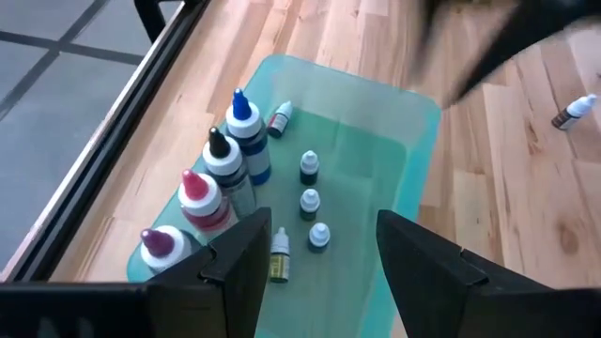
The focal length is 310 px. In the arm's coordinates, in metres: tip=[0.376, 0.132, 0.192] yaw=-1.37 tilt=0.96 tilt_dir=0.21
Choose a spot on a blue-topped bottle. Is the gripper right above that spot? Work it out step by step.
Blue-topped bottle: at (247, 130)
Going straight down, the gripper lands at: (319, 316)
Error right in the image: about -0.057 m
Error up in the image: about 0.123 m
Image right, in the arm's axes = (cos(yaw), sin(yaw)) = (cos(-1.37), sin(-1.37)) = (0.199, -0.980)
Image up, in the arm's axes = (-sin(yaw), cos(yaw)) = (0.980, 0.199)
Move = error right * image right + error up * image up = -0.057 * (0.199, -0.980) + 0.123 * (0.980, 0.199) = (0.109, 0.080) m
Goal = tip + move = (0.376, 0.132) + (0.109, 0.080) = (0.485, 0.212) m
Distance to move = sqrt(0.109^2 + 0.080^2) = 0.135 m
Lined up (within 0.02 m)? 0.135 >= 0.02, so no
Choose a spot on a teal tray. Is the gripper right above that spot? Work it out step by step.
Teal tray: at (366, 123)
Going straight down, the gripper lands at: (319, 316)
Error right in the image: about 0.062 m
Error up in the image: about 0.203 m
Image right, in the arm's axes = (cos(yaw), sin(yaw)) = (cos(-1.37), sin(-1.37)) = (0.199, -0.980)
Image up, in the arm's axes = (-sin(yaw), cos(yaw)) = (0.980, 0.199)
Move = error right * image right + error up * image up = 0.062 * (0.199, -0.980) + 0.203 * (0.980, 0.199) = (0.211, -0.020) m
Goal = tip + move = (0.376, 0.132) + (0.211, -0.020) = (0.587, 0.112) m
Distance to move = sqrt(0.211^2 + (-0.020)^2) = 0.212 m
Lined up (within 0.02 m)? 0.212 >= 0.02, so no
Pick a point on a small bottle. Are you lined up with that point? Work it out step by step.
Small bottle: at (280, 243)
Going straight down, the gripper lands at: (319, 316)
Error right in the image: about -0.034 m
Error up in the image: about 0.059 m
Image right, in the arm's axes = (cos(yaw), sin(yaw)) = (cos(-1.37), sin(-1.37)) = (0.199, -0.980)
Image up, in the arm's axes = (-sin(yaw), cos(yaw)) = (0.980, 0.199)
Move = error right * image right + error up * image up = -0.034 * (0.199, -0.980) + 0.059 * (0.980, 0.199) = (0.051, 0.045) m
Goal = tip + move = (0.376, 0.132) + (0.051, 0.045) = (0.427, 0.177) m
Distance to move = sqrt(0.051^2 + 0.045^2) = 0.068 m
Lined up (within 0.02 m)? 0.068 >= 0.02, so no
